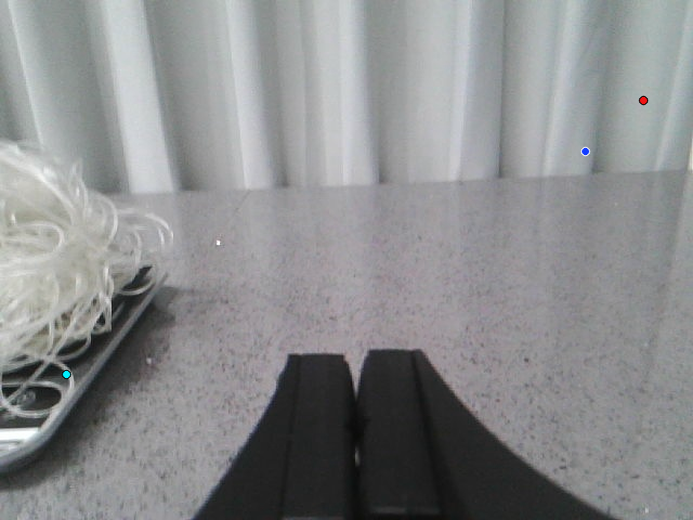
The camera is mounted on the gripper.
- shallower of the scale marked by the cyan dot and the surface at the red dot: The scale marked by the cyan dot.
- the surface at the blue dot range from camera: 68.4 centimetres.
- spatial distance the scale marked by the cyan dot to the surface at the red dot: 69.1 centimetres.
